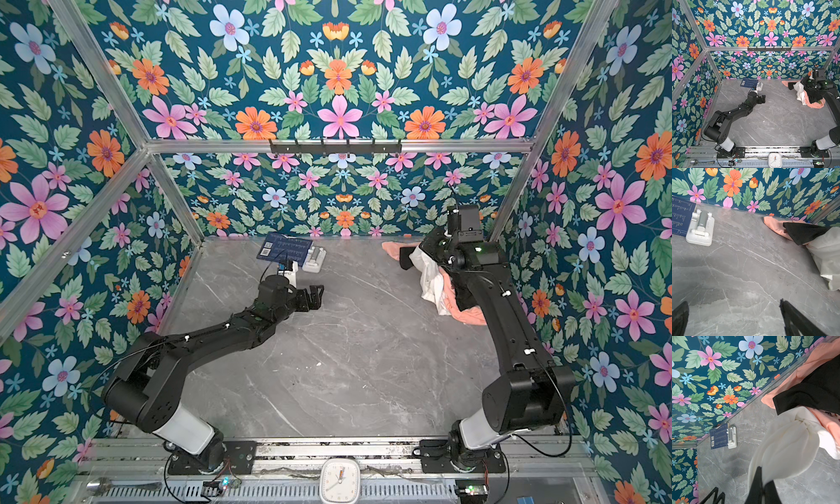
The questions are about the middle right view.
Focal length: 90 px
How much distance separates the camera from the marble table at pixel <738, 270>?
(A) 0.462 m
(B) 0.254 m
B

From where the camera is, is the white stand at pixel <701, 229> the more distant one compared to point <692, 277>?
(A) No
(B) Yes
B

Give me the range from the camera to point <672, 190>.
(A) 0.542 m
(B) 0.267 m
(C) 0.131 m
B

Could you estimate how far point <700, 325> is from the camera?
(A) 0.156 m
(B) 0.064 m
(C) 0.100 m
A

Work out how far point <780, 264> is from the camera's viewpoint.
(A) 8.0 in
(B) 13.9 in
B

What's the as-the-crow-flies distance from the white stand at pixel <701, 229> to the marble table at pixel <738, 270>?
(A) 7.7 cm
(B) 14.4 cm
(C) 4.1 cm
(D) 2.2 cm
B

